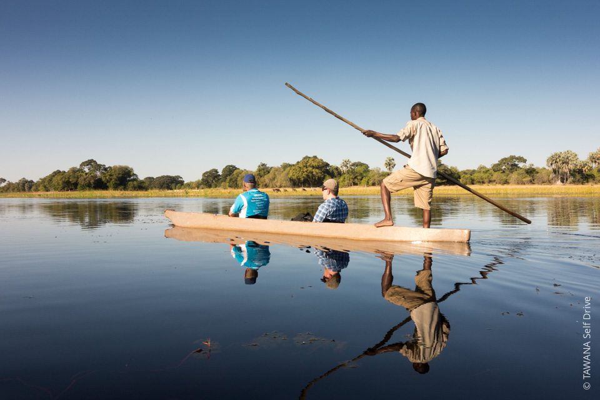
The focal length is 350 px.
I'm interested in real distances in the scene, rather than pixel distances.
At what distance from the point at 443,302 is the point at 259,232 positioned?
5909 mm

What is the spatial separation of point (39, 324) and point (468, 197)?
35771 millimetres

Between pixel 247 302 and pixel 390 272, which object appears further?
pixel 390 272

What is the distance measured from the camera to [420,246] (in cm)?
657

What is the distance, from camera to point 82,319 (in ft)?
9.61

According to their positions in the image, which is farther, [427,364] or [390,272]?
[390,272]

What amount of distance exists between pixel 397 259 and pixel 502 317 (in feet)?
8.36

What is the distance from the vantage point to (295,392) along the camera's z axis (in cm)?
186

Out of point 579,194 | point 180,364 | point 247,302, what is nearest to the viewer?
point 180,364

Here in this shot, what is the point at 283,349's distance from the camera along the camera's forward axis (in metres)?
2.33

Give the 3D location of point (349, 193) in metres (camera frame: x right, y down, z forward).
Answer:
(7.49, -1.00, 53.91)

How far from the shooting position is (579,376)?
2.01 meters

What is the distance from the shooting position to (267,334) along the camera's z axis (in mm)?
2574

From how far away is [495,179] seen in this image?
2862 inches

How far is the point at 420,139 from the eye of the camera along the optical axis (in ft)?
21.4

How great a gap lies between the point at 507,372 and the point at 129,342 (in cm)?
241

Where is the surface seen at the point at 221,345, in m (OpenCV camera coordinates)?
(-0.53, 0.98, 2.38)

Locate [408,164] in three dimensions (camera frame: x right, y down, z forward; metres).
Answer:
(2.07, -0.67, 6.73)

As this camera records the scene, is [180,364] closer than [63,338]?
Yes

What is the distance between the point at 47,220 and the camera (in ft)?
43.9

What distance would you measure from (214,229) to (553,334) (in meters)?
8.26

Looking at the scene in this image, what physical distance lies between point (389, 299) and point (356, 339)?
3.49 feet

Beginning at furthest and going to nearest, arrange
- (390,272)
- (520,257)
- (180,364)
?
1. (520,257)
2. (390,272)
3. (180,364)
